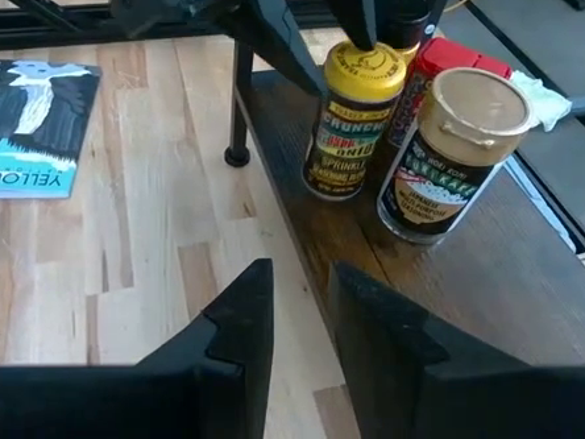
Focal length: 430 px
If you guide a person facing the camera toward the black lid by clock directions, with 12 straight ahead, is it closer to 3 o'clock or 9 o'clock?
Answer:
9 o'clock
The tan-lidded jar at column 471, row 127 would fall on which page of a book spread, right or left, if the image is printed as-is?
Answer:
Right
